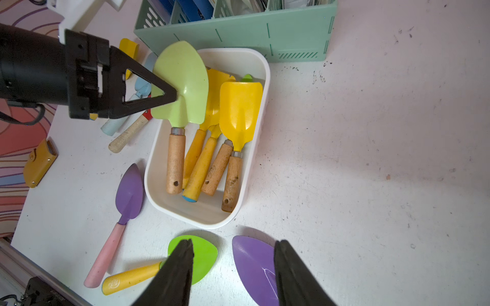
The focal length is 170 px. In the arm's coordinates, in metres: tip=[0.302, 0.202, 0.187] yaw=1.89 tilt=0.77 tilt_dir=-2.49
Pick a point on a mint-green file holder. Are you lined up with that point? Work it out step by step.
Mint-green file holder: at (288, 34)
Spot straight below the gripper: (273, 218)
Offset right in the image ≈ 0.040 m
Offset up in the image ≈ 0.245 m
Image right, in the arm's axes = (cos(yaw), sin(yaw)) = (cos(1.89), sin(1.89)) = (-0.314, 0.949)
Image up, in the arm's axes = (-sin(yaw), cos(yaw)) = (-0.949, -0.314)
Move = offset right × image right + offset up × image up = 0.040 × (-0.314, 0.949) + 0.245 × (-0.949, -0.314) = (-0.245, -0.039) m
New position = tip + move = (0.302, 0.202) + (-0.245, -0.039) = (0.057, 0.163) m
Length of the move = √((-0.245)² + (-0.039)²) = 0.248 m
Lined up (within 0.02 m)? 0.248 ≥ 0.02, so no
